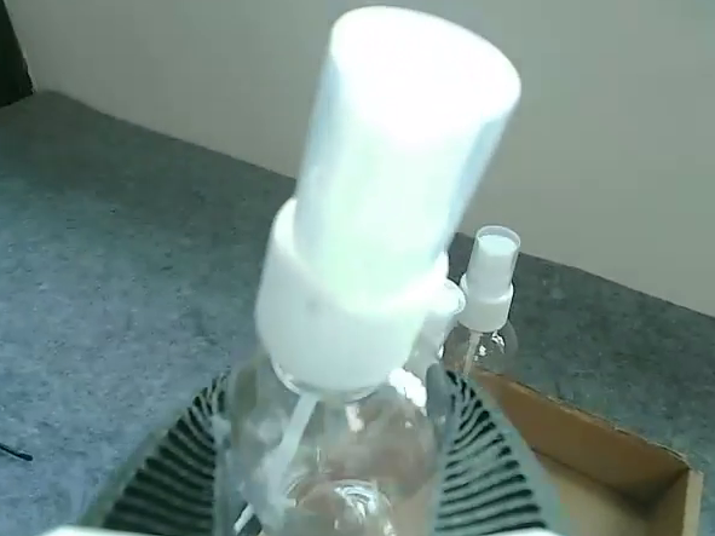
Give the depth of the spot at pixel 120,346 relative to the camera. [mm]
348 mm.
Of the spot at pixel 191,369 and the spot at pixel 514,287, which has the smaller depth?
The spot at pixel 191,369, it seems.
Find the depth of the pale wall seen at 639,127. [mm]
Roughly 340 mm from the viewpoint.
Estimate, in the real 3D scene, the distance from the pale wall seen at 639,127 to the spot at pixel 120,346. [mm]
roughly 353 mm
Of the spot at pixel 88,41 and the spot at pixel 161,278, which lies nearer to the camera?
Looks like the spot at pixel 161,278.
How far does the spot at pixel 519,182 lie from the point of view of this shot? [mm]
Roughly 400 mm.
